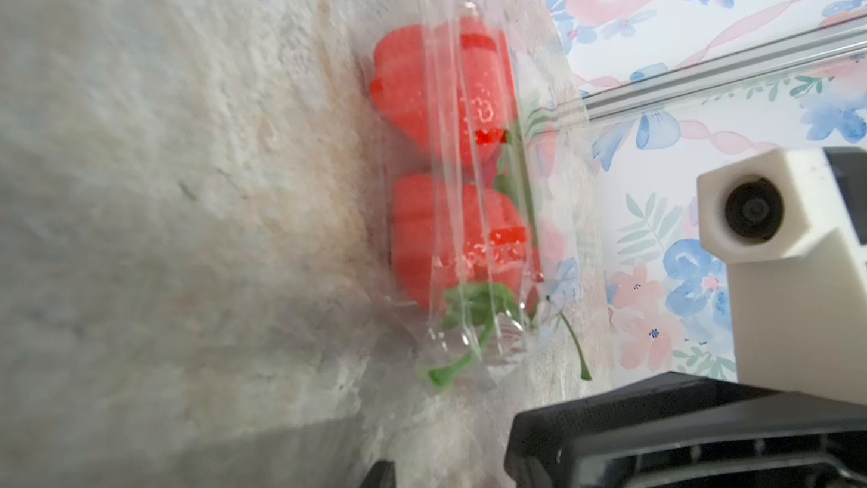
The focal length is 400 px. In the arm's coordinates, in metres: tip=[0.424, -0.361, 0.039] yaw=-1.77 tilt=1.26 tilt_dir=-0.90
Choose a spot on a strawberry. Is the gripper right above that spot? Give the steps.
Strawberry: at (482, 87)
Going straight down, the gripper lands at: (459, 473)
Gap right in the image ~ -0.016 m (measured parallel to the ground, though from here the point appears right of the landing spot)
Gap up in the image ~ 0.089 m
Image right, in the arm's axes = (cos(yaw), sin(yaw)) = (cos(-1.77), sin(-1.77)) = (-0.198, -0.980)
Image up, in the arm's axes = (-sin(yaw), cos(yaw)) = (0.980, -0.198)
Move = gap right * image right + gap up * image up = -0.016 * (-0.198, -0.980) + 0.089 * (0.980, -0.198) = (0.090, -0.002) m
New position = tip + move = (0.424, -0.361) + (0.090, -0.002) = (0.514, -0.363) m
Distance to move = sqrt(0.090**2 + (-0.002)**2) = 0.090 m
Lined up (within 0.02 m)? 0.090 >= 0.02, so no
